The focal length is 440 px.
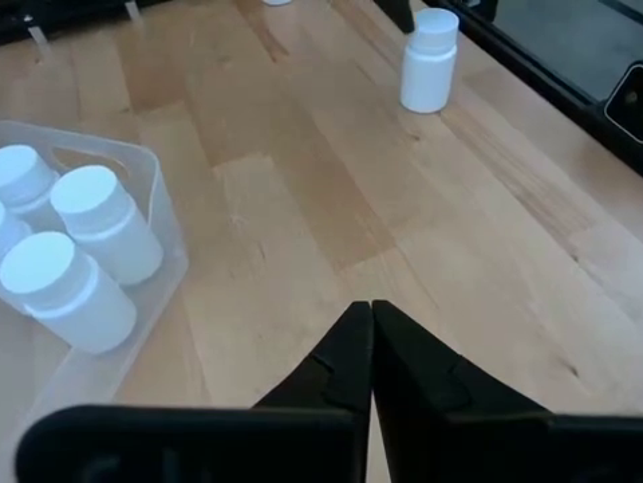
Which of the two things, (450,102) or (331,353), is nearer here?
(331,353)

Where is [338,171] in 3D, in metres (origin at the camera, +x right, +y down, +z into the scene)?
(0.012, -0.053, 0.331)

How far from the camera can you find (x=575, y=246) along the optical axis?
278 millimetres

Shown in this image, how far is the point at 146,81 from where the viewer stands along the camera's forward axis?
419 millimetres

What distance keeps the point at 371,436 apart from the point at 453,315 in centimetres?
8.4

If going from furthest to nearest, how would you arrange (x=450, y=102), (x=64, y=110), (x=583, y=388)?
(x=64, y=110), (x=450, y=102), (x=583, y=388)

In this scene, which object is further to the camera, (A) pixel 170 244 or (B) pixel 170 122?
(B) pixel 170 122

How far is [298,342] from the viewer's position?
250mm

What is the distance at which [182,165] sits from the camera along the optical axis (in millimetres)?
345

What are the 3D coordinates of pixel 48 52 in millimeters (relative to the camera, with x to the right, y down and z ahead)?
(-296, -204, 463)

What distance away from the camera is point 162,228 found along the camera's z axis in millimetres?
274

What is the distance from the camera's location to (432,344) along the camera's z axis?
7.9 cm

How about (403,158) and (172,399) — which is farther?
(403,158)

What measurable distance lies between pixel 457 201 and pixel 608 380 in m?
0.14

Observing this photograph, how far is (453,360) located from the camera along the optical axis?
72 millimetres

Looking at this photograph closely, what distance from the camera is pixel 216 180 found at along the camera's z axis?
1.094 feet

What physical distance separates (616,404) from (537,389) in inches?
1.50

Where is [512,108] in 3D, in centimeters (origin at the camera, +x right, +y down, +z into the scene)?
(16.0, -11.2, 36.4)

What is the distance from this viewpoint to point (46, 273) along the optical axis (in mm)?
202

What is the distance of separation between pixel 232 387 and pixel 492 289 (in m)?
0.16

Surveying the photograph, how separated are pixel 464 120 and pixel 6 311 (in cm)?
36.2

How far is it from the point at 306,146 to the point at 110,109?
0.19 meters

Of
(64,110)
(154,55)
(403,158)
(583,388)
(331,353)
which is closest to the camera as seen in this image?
(331,353)
